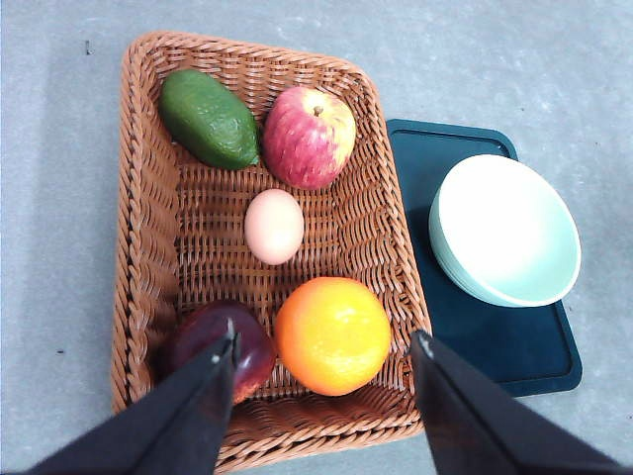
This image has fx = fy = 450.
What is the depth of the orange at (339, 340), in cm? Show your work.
Real size ≈ 7.4 cm
Edge pixels: (292, 293), (373, 375)
Size in pixels = √((373 - 292)² + (375 - 293)²) = 115 px
Distance = focal length · real size / size in pixels = 450 · 7.4 / 115 = 29.0 cm
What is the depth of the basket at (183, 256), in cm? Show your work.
Real size ≈ 19.8 cm
Edge pixels: (117, 249), (413, 259)
Size in pixels = √((413 - 117)² + (259 - 249)²) = 296 px
Distance = focal length · real size / size in pixels = 450 · 19.8 / 296 = 30.1 cm
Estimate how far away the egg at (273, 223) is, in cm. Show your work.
Real size ≈ 5.8 cm
Edge pixels: (273, 189), (273, 264)
Size in pixels = 264 - 189 = 75 px
Distance = focal length · real size / size in pixels = 450 · 5.8 / 75 = 34.8 cm
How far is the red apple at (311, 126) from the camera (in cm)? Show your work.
Real size ≈ 7.4 cm
Edge pixels: (293, 185), (322, 92)
Size in pixels = √((322 - 293)² + (185 - 92)²) = 97 px
Distance = focal length · real size / size in pixels = 450 · 7.4 / 97 = 34.3 cm
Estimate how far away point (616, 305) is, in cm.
46.8
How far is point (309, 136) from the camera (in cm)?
32.3
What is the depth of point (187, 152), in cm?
36.0
